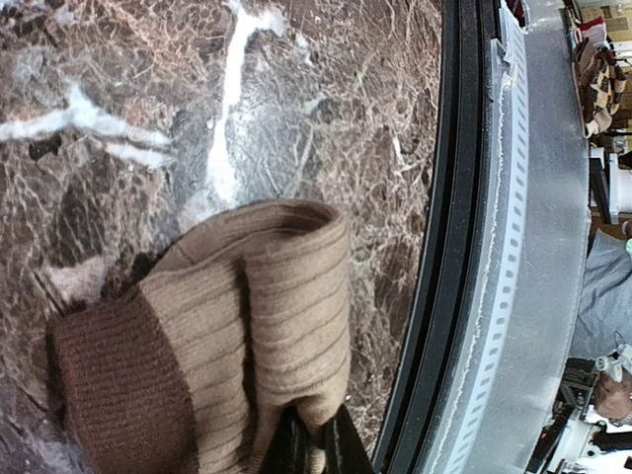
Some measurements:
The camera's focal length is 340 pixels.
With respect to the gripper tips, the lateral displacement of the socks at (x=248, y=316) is 0.6 in left.
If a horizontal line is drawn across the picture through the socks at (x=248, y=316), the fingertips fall below it.
